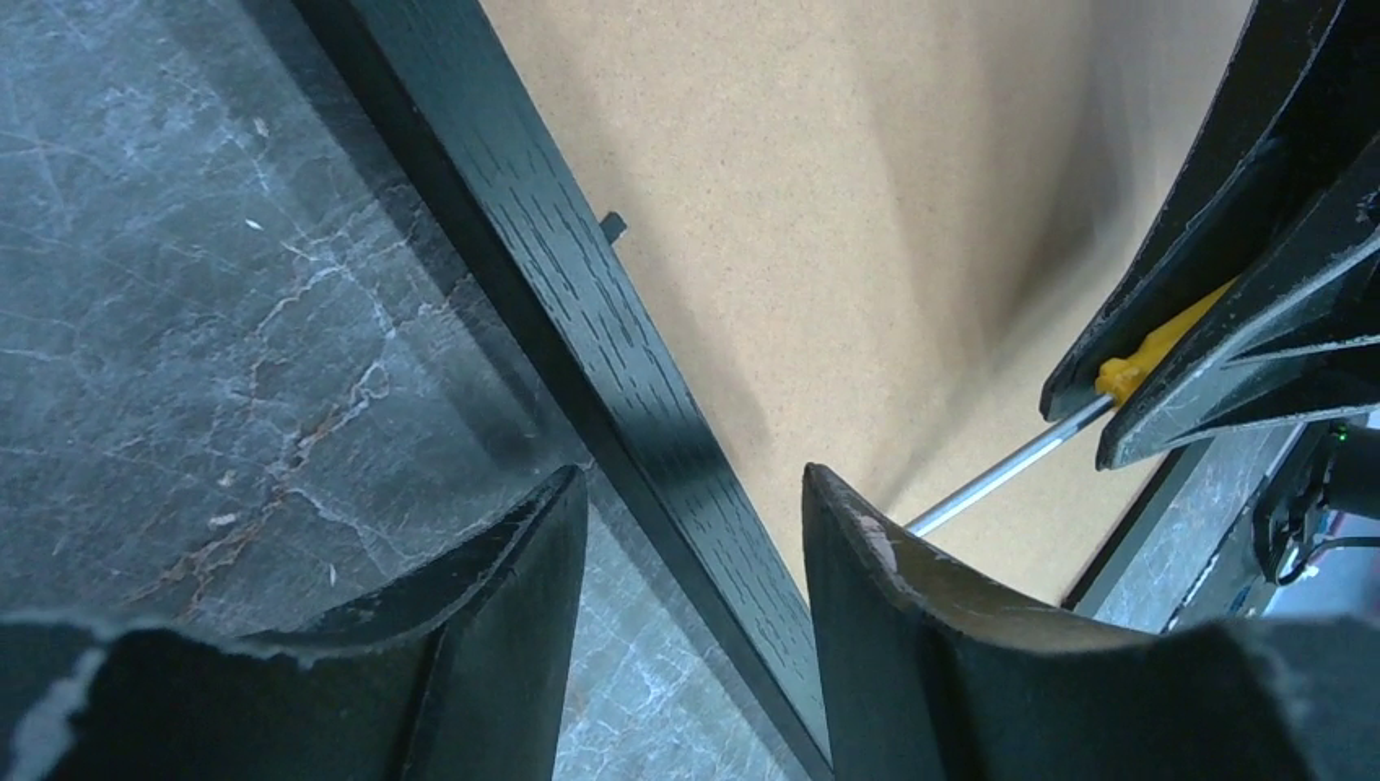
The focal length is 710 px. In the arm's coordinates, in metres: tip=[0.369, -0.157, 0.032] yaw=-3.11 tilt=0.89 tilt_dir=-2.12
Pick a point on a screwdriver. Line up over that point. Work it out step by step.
Screwdriver: pixel (1123, 373)
Spot straight below the gripper: (690, 479)
Gap right in the image ~ 0.121 m
Gap up in the image ~ 0.015 m
Image right, in the arm's axes = (cos(yaw), sin(yaw)) = (cos(-3.11), sin(-3.11)) = (-1.000, -0.032)
Image up, in the arm's axes = (-sin(yaw), cos(yaw)) = (0.032, -1.000)
Move = gap right * image right + gap up * image up = 0.121 * (-1.000, -0.032) + 0.015 * (0.032, -1.000) = (-0.121, -0.019) m
New position = tip + move = (0.369, -0.157) + (-0.121, -0.019) = (0.248, -0.176) m
Length of the move = sqrt((-0.121)**2 + (-0.019)**2) = 0.122 m
Lined up before the move (within 0.02 m)? 0.122 >= 0.02, so no
